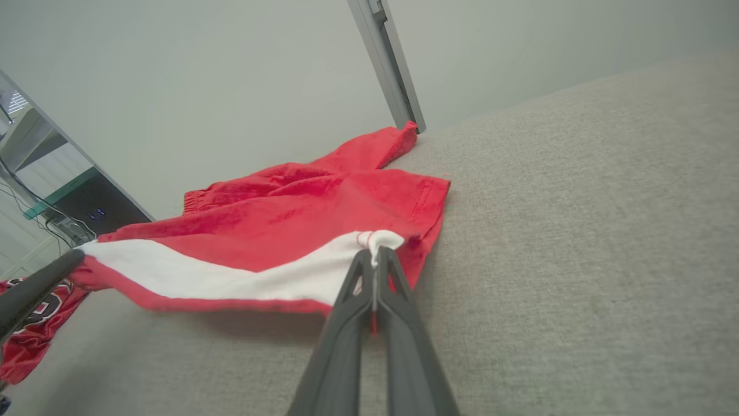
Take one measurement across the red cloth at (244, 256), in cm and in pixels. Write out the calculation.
Real span: about 22.6 cm
Edges: (126, 295), (447, 191)
Span in pixels = sqrt((447 - 126)^2 + (295 - 191)^2) = 337 px
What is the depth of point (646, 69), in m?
0.252
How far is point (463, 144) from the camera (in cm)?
27.0
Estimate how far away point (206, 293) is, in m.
0.175
